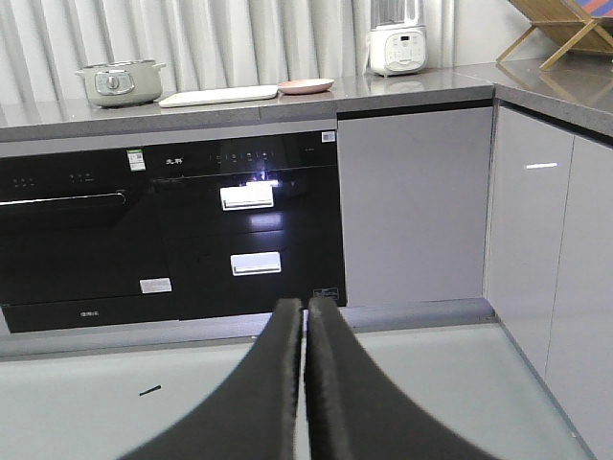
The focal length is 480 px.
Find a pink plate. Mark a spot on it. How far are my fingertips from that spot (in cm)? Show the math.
Where the fingertips would meet: pixel (305, 334), depth: about 12.0 cm
Pink plate: pixel (309, 85), depth: about 151.5 cm
Forward = object depth - fingertip depth = 151.5 - 12.0 = 139.5 cm
Right of the fingertips: about 1.4 cm
Down from the fingertips: about -44.4 cm
Total distance = sqrt(forward^2 + right^2 + down^2) = sqrt(139.5^2 + 1.4^2 + (-44.4)^2) = 146.4 cm
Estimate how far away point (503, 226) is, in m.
1.417
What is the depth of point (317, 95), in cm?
148.9
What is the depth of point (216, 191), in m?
1.498
